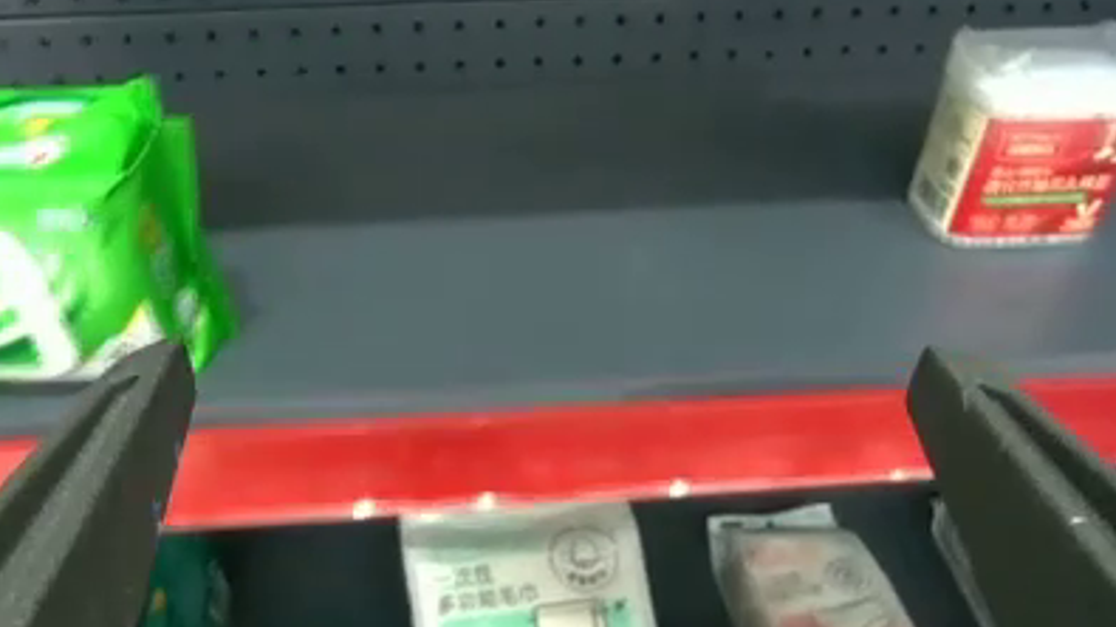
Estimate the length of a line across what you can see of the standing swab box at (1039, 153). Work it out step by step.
Physical span ≈ 9.8 cm
Opposite edges: (1014, 244), (1076, 27)
Apparent span = √((1076 - 1014)² + (244 - 27)²) = 226 px
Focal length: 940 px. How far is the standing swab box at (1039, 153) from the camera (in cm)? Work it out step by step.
Depth = focal length × physical span / apparent span = 940 × 9.8 / 226 = 40.8 cm
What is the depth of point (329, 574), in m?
0.85
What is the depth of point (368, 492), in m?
0.39
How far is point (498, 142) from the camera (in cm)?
53.6
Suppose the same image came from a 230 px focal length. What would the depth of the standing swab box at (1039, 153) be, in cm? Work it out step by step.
Depth = focal length × physical span / apparent span = 230 × 9.8 / 226 = 10.0 cm
